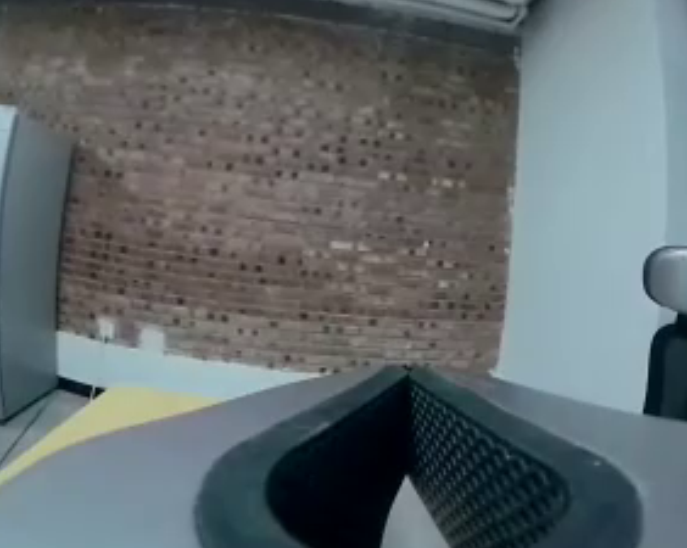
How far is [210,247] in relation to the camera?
6.445 ft

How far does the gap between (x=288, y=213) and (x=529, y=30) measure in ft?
5.964

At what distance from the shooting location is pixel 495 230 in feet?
6.583

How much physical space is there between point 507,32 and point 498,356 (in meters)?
2.039

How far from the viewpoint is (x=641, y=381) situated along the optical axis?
40.04 inches

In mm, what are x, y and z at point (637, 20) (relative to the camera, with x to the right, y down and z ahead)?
(1096, -910, 885)

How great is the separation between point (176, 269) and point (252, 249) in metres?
0.432

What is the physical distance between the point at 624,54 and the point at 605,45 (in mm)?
153

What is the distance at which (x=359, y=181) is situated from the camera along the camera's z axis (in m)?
1.940

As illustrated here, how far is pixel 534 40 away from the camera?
5.424 ft

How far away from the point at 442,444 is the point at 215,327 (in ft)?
6.819

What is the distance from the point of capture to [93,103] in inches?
71.42

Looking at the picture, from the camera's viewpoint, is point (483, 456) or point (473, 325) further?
point (473, 325)

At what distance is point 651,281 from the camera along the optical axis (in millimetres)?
119

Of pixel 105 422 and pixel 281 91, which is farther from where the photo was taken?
pixel 281 91

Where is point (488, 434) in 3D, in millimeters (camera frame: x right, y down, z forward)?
(32, 38, 81)

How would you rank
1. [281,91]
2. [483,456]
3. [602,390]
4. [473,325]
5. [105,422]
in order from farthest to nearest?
[473,325] → [281,91] → [602,390] → [105,422] → [483,456]

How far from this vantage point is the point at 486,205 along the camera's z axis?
198.5 centimetres

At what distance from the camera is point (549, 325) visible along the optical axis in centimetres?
161.1

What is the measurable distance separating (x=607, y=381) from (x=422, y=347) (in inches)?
40.99

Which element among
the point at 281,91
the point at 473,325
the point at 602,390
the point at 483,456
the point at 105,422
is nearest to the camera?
the point at 483,456

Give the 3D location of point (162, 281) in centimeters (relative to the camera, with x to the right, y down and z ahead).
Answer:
(-98.9, 6.6, 198.1)

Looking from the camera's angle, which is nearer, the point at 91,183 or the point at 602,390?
the point at 602,390
